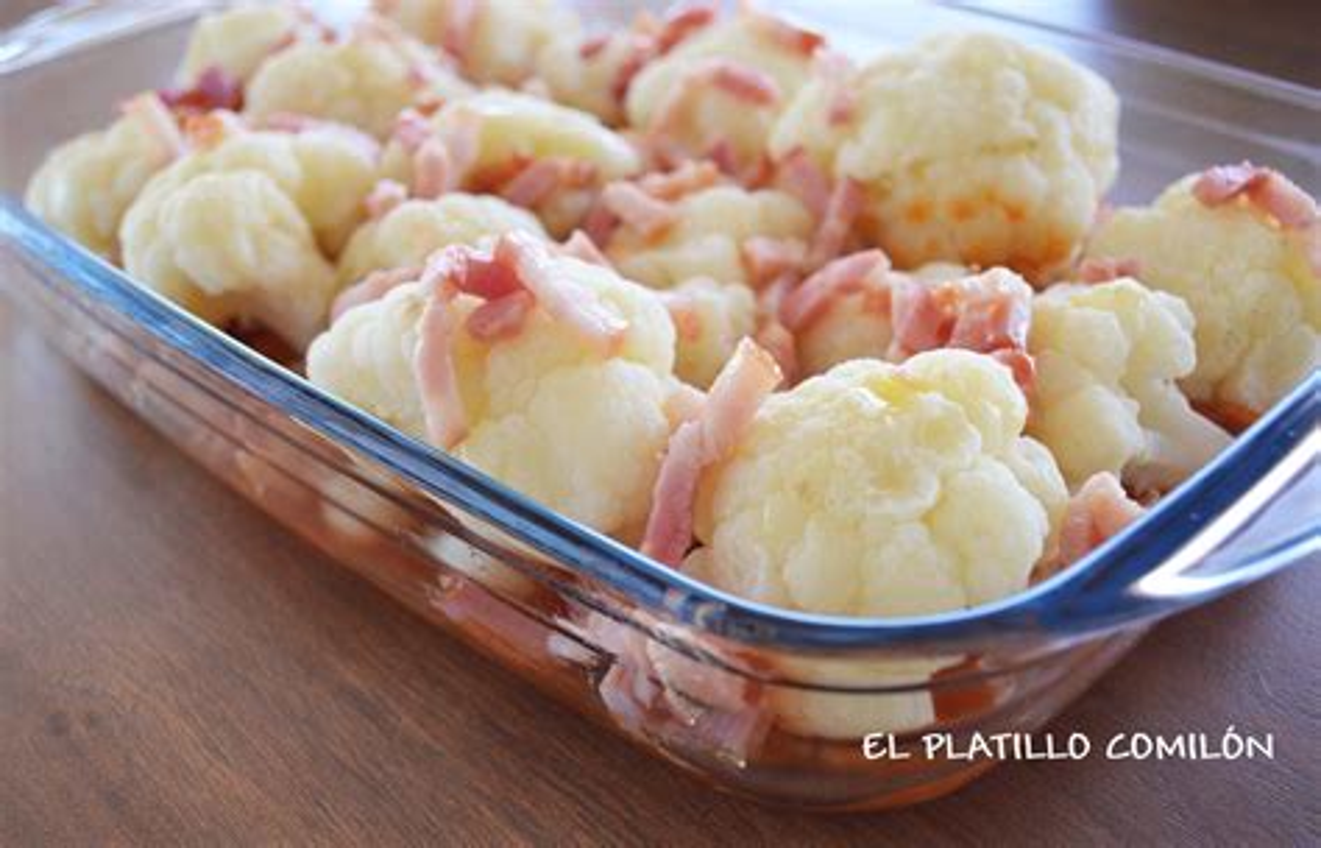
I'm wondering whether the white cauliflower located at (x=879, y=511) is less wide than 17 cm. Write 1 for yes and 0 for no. 1
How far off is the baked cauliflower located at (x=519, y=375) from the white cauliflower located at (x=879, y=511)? 7.8 cm
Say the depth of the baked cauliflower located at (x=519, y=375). 42.9 cm
